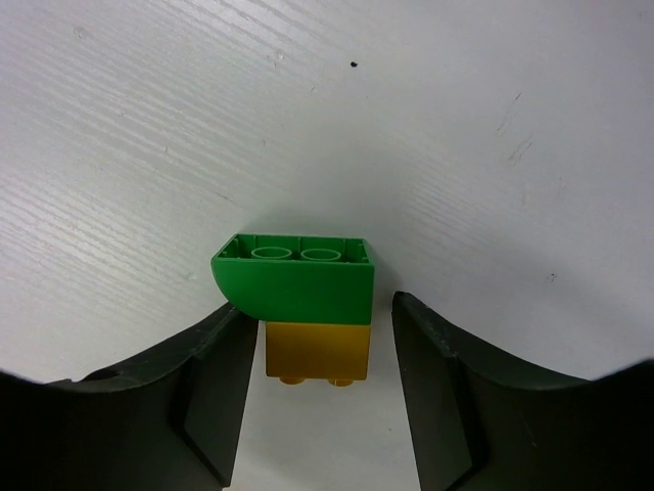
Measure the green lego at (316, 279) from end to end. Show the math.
Real size ≈ 4.6 cm
Edges: (214, 276), (373, 282)
Size in pixels = √((373 − 214)² + (282 − 276)²) = 159 px
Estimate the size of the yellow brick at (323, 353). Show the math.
Real size ≈ 3.1 cm
Edges: (266, 352), (367, 355)
Size in pixels = √((367 − 266)² + (355 − 352)²) = 101 px
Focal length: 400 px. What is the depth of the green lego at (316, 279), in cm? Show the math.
Depth = focal length × real size ÷ size in pixels = 400 × 4.6 ÷ 159 = 11.6 cm
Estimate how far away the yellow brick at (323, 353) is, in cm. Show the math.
Depth = focal length × real size ÷ size in pixels = 400 × 3.1 ÷ 101 = 12.3 cm
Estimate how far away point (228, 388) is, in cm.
10.7
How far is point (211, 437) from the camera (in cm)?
9.2
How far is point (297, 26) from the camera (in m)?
0.13
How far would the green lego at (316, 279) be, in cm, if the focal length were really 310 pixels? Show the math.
Depth = focal length × real size ÷ size in pixels = 310 × 4.6 ÷ 159 = 9.0 cm
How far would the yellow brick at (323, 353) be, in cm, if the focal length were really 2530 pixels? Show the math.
Depth = focal length × real size ÷ size in pixels = 2530 × 3.1 ÷ 101 = 77.7 cm
